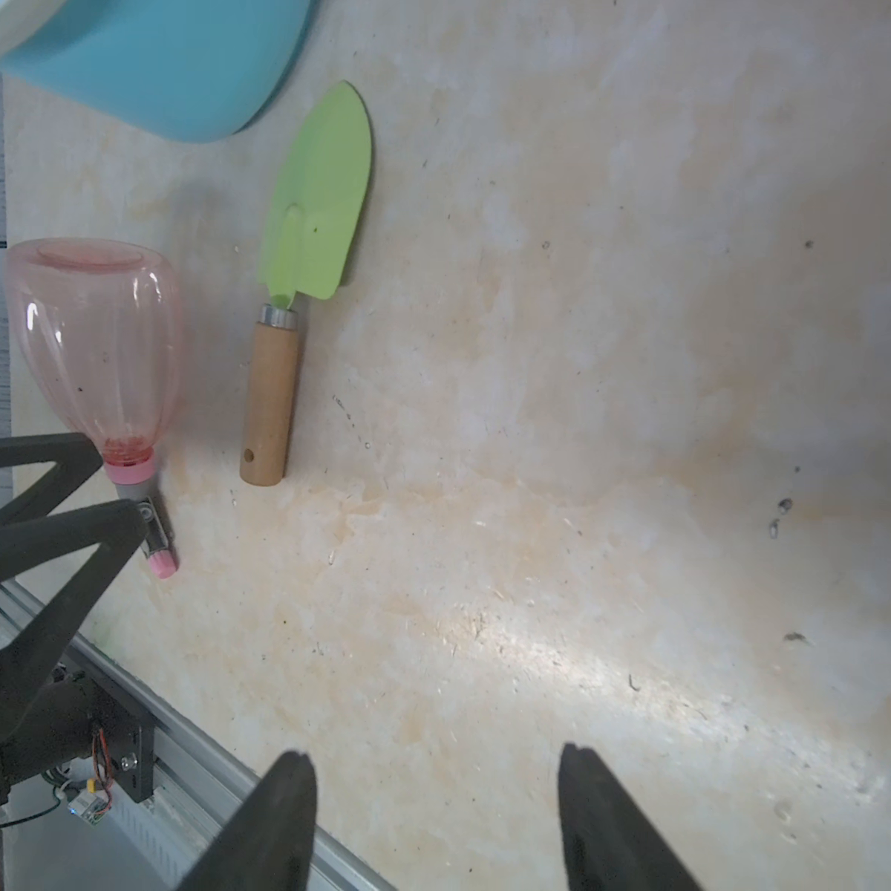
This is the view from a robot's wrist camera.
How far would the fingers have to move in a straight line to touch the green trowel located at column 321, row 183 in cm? 24 centimetres
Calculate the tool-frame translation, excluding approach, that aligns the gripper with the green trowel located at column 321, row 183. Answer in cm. 6 centimetres left, 10 centimetres up
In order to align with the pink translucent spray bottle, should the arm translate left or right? left
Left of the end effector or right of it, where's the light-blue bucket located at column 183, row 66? left
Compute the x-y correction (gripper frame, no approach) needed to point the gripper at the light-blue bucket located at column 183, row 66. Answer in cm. 11 centimetres left, 14 centimetres up
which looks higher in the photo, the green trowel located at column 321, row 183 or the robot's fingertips the green trowel located at column 321, row 183
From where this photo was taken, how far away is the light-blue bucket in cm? 22 centimetres
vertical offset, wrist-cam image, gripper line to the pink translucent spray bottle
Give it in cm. 5 centimetres up
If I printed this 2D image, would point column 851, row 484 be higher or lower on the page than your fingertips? higher
